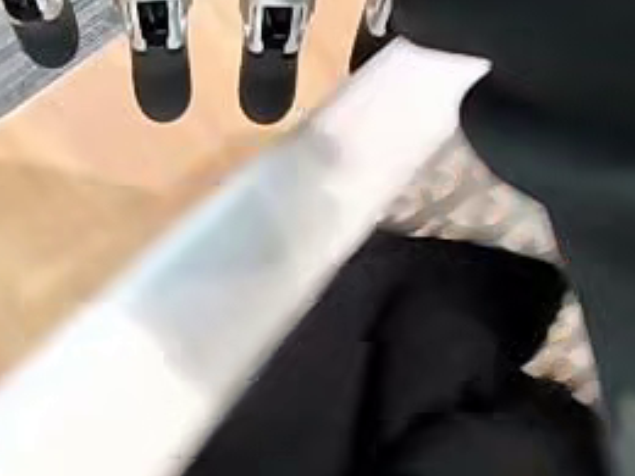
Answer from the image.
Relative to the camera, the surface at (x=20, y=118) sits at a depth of 0.24 metres.
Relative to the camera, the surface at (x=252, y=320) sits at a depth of 0.13 metres.
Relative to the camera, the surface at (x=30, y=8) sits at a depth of 0.14 metres.
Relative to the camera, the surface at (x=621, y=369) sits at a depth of 0.08 metres.
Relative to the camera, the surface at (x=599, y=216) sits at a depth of 0.07 metres.
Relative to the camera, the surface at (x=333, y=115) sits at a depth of 0.16 metres.
